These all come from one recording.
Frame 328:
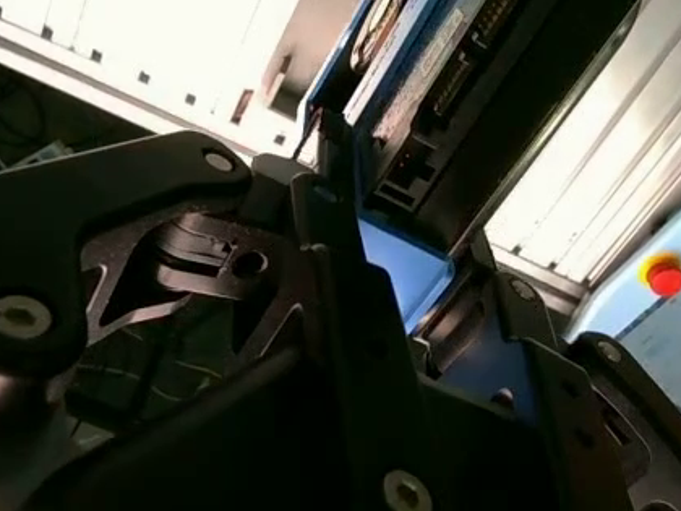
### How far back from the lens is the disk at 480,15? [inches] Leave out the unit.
4.7

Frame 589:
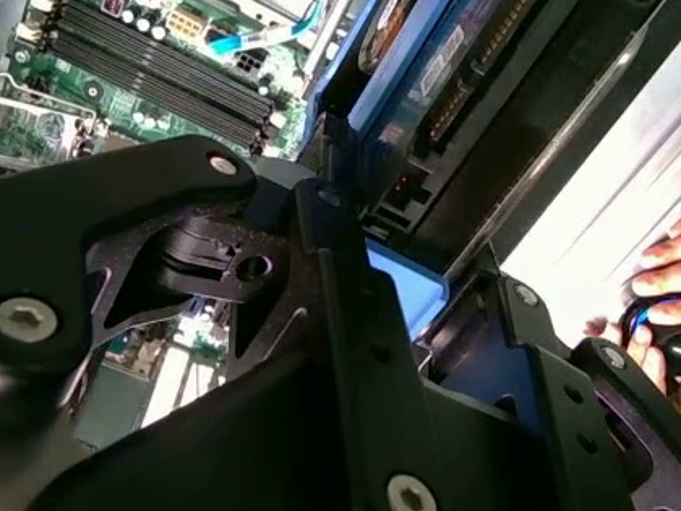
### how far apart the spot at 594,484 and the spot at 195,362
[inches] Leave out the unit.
17.6

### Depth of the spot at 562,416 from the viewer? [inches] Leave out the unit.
3.5

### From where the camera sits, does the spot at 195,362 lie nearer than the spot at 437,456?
no

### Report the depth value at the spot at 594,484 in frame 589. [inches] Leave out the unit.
3.2

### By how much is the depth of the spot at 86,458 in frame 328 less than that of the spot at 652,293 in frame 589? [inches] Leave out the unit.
15.3

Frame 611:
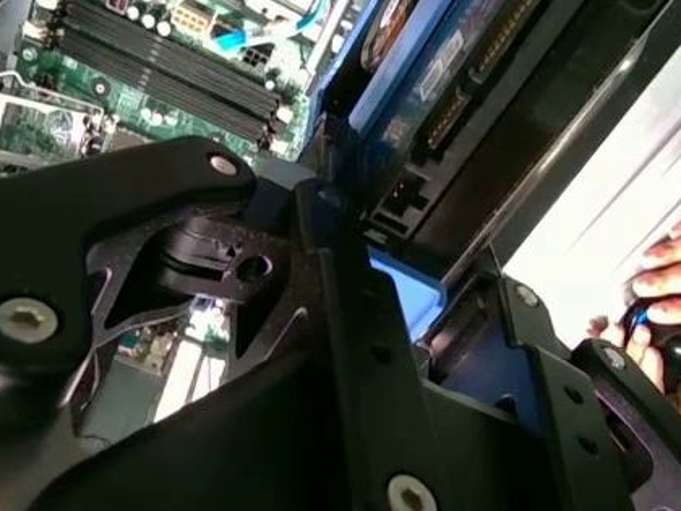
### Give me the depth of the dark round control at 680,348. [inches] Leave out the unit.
17.6

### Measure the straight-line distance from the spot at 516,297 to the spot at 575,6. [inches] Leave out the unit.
2.1

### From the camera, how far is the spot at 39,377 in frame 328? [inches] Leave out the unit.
2.5

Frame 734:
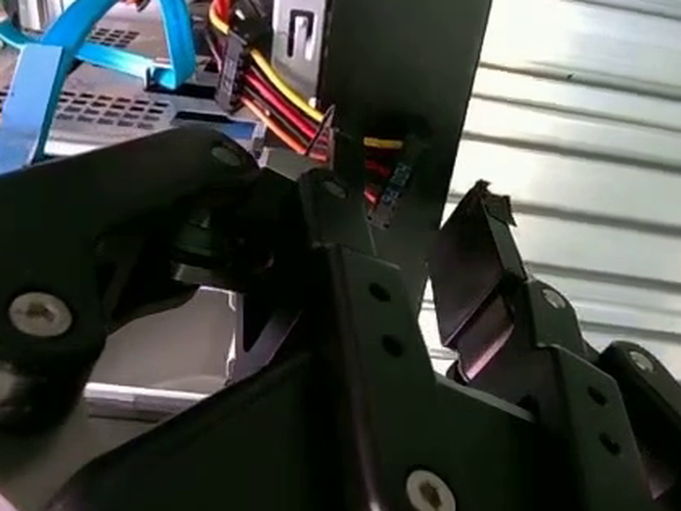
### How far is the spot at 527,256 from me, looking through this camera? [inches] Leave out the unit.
16.0

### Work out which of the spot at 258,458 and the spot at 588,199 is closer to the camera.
spot at 258,458

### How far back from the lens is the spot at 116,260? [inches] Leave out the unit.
3.4

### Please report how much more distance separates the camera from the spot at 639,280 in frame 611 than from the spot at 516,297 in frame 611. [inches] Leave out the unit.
13.4

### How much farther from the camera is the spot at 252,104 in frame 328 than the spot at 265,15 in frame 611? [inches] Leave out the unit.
5.7

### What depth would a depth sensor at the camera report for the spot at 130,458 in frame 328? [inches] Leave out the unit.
2.5

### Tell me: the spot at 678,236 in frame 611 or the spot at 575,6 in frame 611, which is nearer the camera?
spot at 575,6 in frame 611

